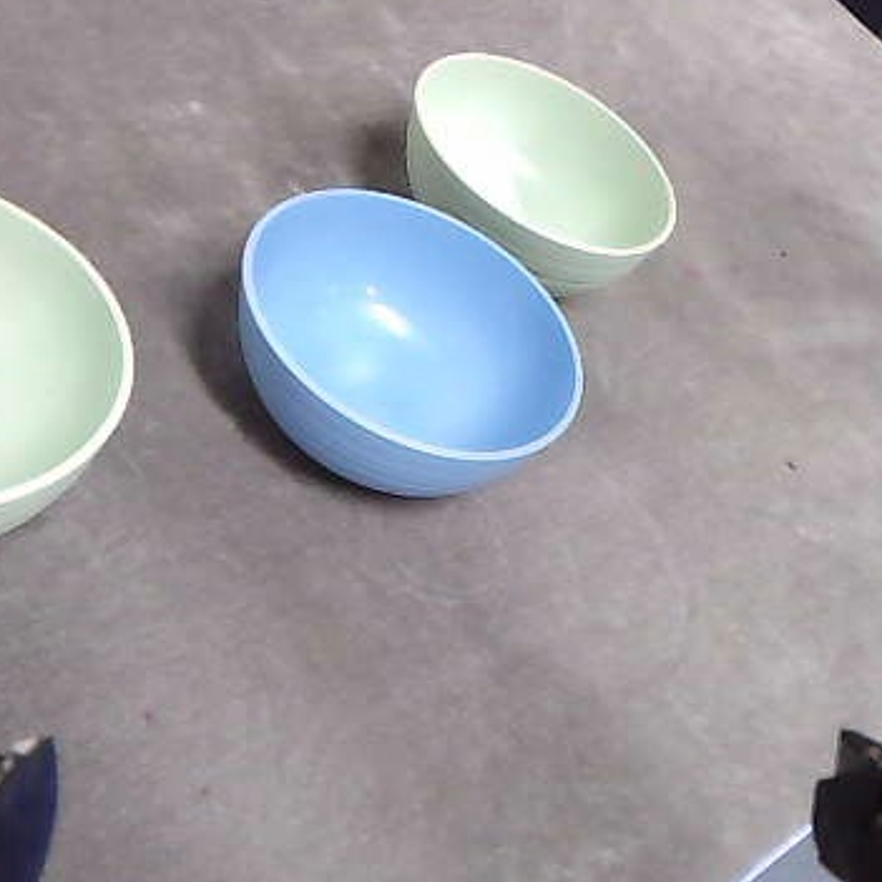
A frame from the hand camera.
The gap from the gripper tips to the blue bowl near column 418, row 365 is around 36.7 centimeters.
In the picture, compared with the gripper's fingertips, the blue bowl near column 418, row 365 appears higher.
